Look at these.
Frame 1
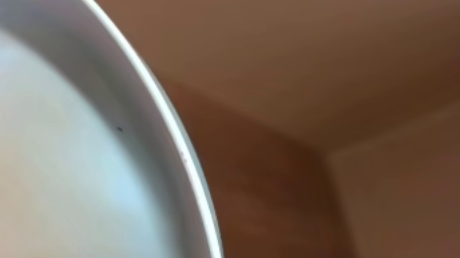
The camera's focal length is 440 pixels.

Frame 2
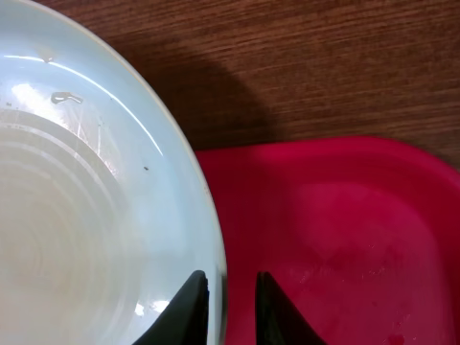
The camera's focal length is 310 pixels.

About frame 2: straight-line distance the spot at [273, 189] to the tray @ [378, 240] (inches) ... 1.7
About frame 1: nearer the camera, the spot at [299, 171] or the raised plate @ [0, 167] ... raised plate @ [0, 167]
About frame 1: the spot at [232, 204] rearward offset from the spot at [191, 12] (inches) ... 3.5
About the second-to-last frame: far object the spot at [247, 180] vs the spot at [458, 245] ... spot at [458, 245]
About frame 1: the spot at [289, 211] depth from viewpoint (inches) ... 25.2
